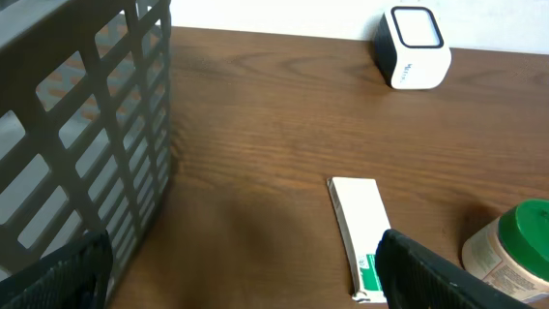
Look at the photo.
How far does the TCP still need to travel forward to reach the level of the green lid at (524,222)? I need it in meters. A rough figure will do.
0.13 m

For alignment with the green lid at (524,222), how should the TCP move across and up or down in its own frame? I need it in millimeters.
234 mm right, 105 mm down

